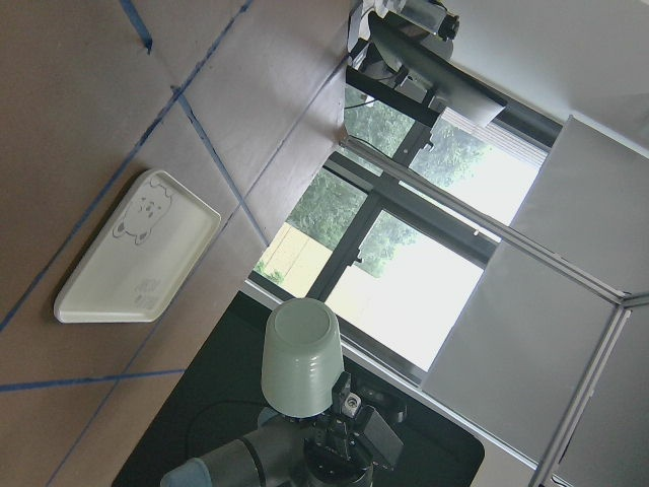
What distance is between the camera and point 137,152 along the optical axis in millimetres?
546

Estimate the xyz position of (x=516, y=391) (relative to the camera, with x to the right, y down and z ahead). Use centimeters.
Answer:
(93.9, 70.9, 231.0)

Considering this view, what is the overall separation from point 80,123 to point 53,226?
0.384 ft

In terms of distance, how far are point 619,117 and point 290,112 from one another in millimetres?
2247

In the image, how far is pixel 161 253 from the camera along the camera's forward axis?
2.437ft

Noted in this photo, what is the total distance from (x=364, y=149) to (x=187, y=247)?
0.697 metres

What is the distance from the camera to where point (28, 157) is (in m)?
0.410

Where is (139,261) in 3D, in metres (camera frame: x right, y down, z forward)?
(-0.272, 0.022, 0.691)

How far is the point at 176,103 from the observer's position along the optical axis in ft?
1.848

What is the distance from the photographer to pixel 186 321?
1046 millimetres

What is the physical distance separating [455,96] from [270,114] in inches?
17.85

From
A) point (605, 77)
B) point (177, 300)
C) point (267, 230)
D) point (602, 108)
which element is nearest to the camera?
point (177, 300)

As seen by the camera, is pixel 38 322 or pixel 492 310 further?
pixel 492 310

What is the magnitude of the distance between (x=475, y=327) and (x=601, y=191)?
3.311ft

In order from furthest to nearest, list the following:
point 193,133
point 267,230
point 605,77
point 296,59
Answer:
1. point 605,77
2. point 267,230
3. point 296,59
4. point 193,133

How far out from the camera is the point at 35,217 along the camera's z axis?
458mm

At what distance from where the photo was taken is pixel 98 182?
513mm

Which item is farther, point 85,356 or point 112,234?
point 85,356

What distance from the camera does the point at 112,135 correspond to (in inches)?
19.33

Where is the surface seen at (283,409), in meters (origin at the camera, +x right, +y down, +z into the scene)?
(-0.048, 0.190, 0.550)

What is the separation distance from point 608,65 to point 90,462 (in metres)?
2.540

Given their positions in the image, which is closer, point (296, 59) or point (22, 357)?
point (22, 357)

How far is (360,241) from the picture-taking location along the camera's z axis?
9.191 feet
